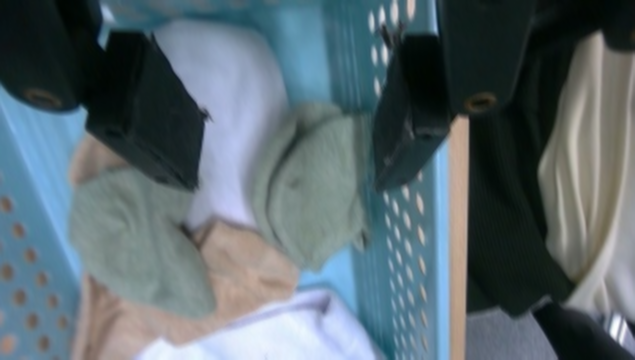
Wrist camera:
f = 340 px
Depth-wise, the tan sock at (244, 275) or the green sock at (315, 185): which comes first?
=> green sock
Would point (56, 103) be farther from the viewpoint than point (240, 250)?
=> No
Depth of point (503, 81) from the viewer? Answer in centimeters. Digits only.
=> 6.0
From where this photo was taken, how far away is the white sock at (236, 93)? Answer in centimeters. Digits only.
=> 16.3
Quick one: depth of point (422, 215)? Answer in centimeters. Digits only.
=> 14.1
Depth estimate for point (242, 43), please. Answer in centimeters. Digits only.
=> 15.9
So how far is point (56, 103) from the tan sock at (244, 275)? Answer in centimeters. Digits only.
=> 15.5
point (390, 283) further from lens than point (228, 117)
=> Yes
